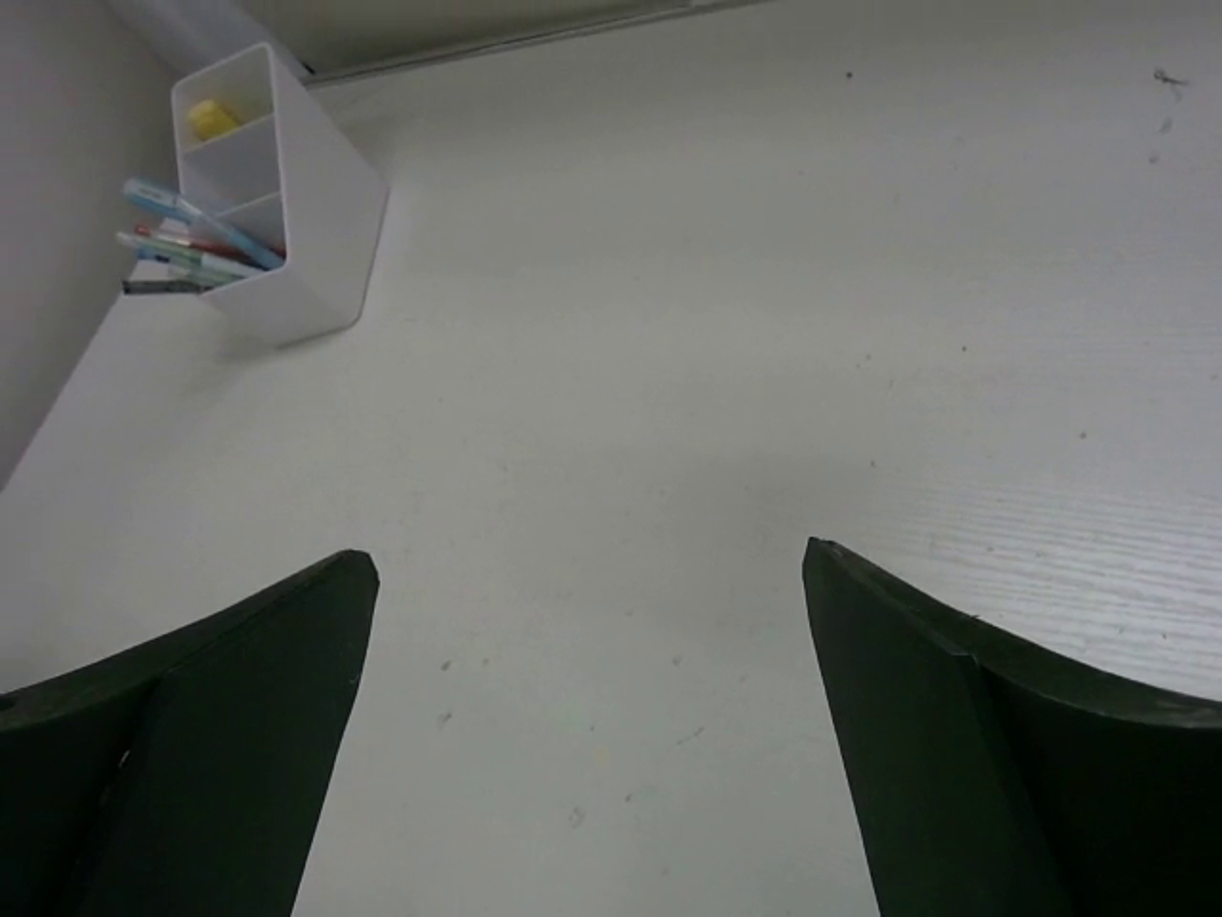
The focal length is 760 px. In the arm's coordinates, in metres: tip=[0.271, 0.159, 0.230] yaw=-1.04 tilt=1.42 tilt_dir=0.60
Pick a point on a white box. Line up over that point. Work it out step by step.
White box: pixel (316, 297)
Spot straight below the gripper: (803, 742)
Gap right in the image ≈ -0.286 m
Gap up in the image ≈ 0.307 m
Image right, in the arm's axes = (cos(yaw), sin(yaw)) = (cos(-1.04), sin(-1.04)) = (0.506, -0.862)
Image up, in the arm's axes = (-sin(yaw), cos(yaw)) = (0.862, 0.506)
Move = gap right × image right + gap up × image up = -0.286 × (0.506, -0.862) + 0.307 × (0.862, 0.506) = (0.120, 0.402) m
Goal = tip + move = (0.271, 0.159) + (0.120, 0.402) = (0.391, 0.561) m
Length of the move = √(0.120² + 0.402²) = 0.420 m
Already lined up (within 0.02 m)? 0.420 ≥ 0.02, so no
